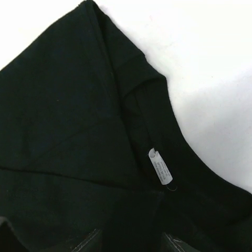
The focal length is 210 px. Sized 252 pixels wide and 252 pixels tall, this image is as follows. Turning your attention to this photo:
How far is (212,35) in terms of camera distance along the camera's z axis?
0.147 m

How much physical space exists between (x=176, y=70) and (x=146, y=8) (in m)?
0.050

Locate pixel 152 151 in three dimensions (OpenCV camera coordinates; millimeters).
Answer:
(21, 19, 158)

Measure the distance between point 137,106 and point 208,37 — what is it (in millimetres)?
72

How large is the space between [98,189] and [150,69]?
0.329ft

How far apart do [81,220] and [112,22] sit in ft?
0.506

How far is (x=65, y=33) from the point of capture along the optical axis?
0.148m

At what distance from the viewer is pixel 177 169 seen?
160mm

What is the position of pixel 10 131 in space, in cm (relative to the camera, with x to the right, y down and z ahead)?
(-9.2, 0.5, 16.6)

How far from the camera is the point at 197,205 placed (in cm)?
16.3

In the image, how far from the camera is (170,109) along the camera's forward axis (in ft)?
0.509

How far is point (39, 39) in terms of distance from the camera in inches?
5.97

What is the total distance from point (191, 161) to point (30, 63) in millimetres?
143

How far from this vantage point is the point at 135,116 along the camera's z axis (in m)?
0.155

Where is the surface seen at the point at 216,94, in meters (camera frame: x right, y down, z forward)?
(0.069, -0.024, 0.154)

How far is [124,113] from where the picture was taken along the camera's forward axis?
0.156 meters

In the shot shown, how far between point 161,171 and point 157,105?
51 mm

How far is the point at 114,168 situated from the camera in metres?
0.162
